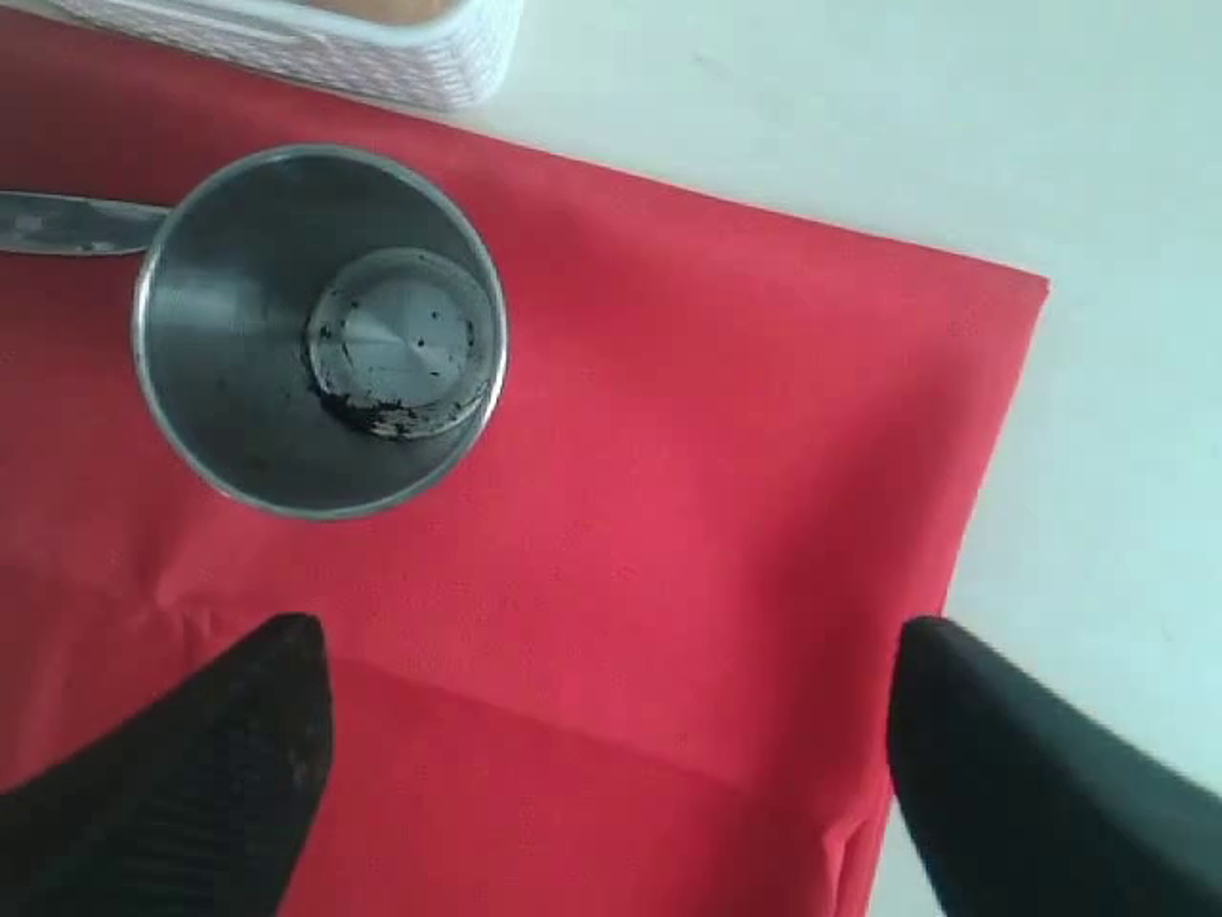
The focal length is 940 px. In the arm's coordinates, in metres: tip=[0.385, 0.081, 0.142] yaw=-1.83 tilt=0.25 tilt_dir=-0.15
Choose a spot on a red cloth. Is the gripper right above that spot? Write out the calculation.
Red cloth: at (613, 648)
Spot straight below the gripper: (611, 472)
Gap right in the image ≈ 0.001 m
Gap up in the image ≈ -0.051 m
Image right, in the arm's axes = (cos(yaw), sin(yaw)) = (cos(-1.83), sin(-1.83)) = (-0.256, -0.967)
Image up, in the arm's axes = (-sin(yaw), cos(yaw)) = (0.967, -0.256)
Move = gap right × image right + gap up × image up = 0.001 × (-0.256, -0.967) + (-0.051) × (0.967, -0.256) = (-0.050, 0.012) m
New position = tip + move = (0.385, 0.081) + (-0.050, 0.012) = (0.335, 0.093) m
Distance to move = √((-0.050)² + 0.012²) = 0.051 m
Lined up (within 0.02 m)? 0.051 ≥ 0.02, so no
